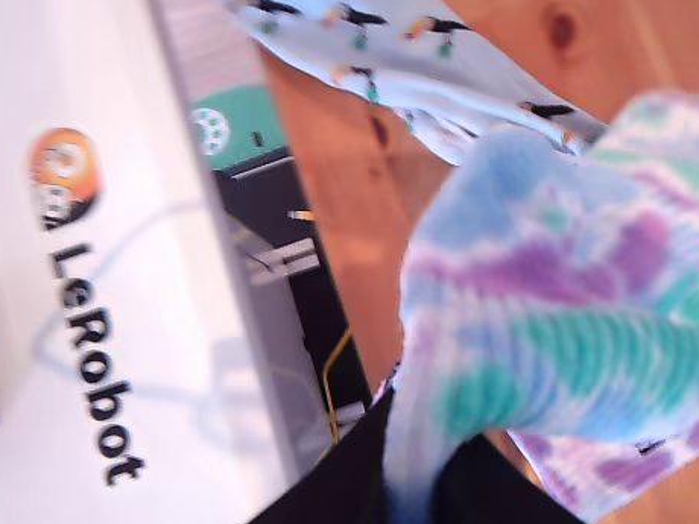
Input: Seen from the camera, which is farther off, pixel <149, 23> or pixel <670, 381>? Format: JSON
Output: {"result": "pixel <149, 23>"}
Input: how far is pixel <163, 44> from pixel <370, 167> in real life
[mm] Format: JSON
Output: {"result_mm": 121}
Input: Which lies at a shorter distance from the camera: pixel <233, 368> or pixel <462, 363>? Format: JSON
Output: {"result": "pixel <462, 363>"}
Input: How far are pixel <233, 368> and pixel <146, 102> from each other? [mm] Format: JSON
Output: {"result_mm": 135}
